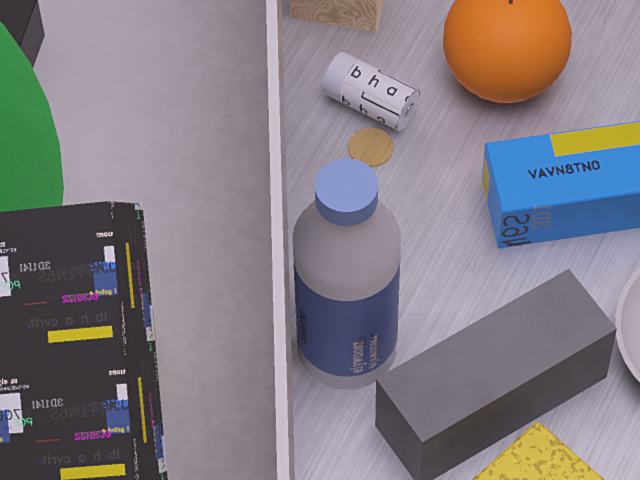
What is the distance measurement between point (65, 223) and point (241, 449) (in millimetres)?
323

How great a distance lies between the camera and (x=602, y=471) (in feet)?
3.773

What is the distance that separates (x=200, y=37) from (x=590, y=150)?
0.242 meters

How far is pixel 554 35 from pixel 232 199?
0.652 ft

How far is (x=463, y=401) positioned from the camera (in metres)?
1.112

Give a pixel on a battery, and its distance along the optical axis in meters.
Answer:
(370, 91), 1.245 meters

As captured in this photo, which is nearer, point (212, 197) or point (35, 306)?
point (35, 306)

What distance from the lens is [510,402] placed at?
3.697 feet

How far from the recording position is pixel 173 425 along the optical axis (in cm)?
116.3

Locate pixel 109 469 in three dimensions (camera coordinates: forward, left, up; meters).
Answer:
(0.856, 0.081, -0.088)

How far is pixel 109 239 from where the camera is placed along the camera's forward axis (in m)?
0.856

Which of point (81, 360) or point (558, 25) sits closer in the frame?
point (81, 360)

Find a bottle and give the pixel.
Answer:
[346, 278]

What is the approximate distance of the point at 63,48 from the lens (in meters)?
1.289

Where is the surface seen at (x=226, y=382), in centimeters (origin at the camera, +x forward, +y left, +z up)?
(117.6, 4.9, -7.5)

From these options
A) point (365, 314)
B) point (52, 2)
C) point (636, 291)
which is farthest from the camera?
point (52, 2)

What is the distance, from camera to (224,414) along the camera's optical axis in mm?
1166

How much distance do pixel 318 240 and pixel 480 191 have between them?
191 mm

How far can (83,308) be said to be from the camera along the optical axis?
0.858 metres
